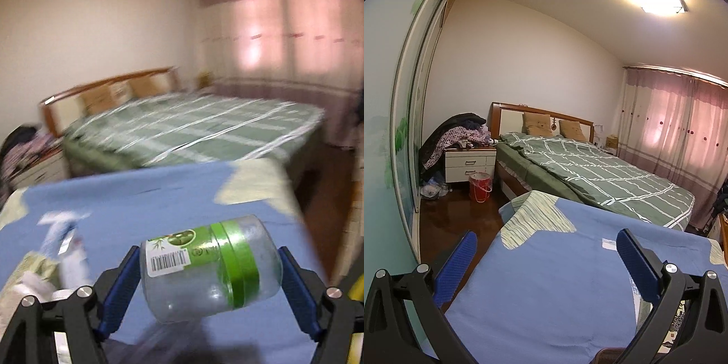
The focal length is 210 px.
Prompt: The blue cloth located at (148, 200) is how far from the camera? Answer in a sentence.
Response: From where the picture was taken, the blue cloth located at (148, 200) is about 36.0 cm away.

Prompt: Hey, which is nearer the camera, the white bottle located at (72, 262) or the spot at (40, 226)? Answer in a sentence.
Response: Comparing the white bottle located at (72, 262) and the spot at (40, 226), the smaller distance from the camera belongs to the white bottle located at (72, 262).

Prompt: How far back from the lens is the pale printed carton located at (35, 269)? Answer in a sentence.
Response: The image puts the pale printed carton located at (35, 269) at a depth of 21.3 cm.

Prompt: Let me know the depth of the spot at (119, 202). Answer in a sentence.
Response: Along the camera's viewing axis, the spot at (119, 202) is 37.4 cm out.

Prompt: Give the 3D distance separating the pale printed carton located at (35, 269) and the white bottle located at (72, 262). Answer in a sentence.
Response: The distance of the pale printed carton located at (35, 269) from the white bottle located at (72, 262) is about 5.9 cm.

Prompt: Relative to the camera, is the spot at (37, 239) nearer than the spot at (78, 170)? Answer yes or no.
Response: Yes.

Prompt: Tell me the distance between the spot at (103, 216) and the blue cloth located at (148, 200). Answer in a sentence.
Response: The distance from the spot at (103, 216) to the blue cloth located at (148, 200) is 8.5 cm.

